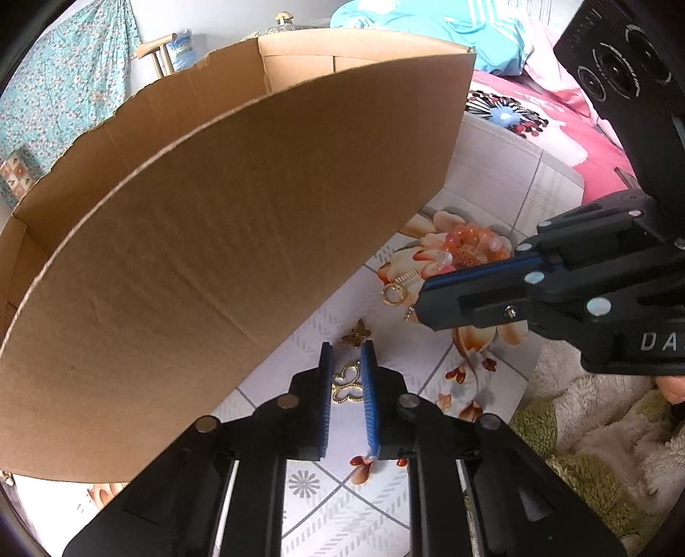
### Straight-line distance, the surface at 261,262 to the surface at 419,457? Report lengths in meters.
0.070

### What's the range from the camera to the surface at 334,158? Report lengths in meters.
0.070

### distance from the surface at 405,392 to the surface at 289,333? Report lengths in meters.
0.068

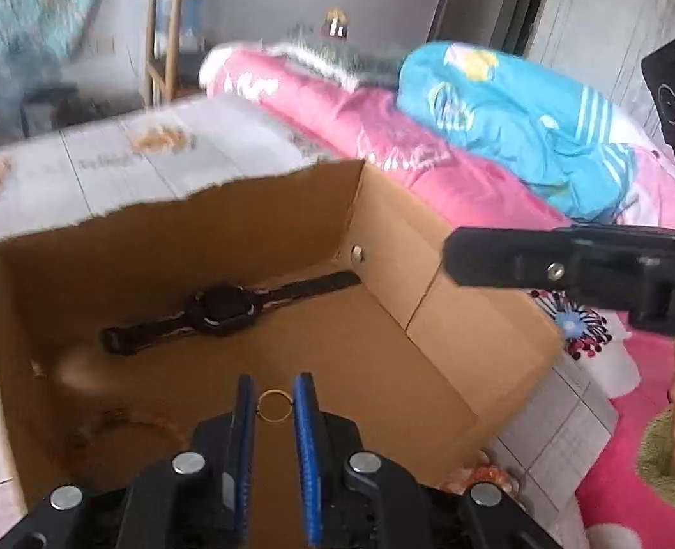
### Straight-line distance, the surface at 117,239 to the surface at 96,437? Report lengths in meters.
0.130

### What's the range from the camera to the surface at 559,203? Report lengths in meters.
0.629

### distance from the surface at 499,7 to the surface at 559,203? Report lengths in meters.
3.069

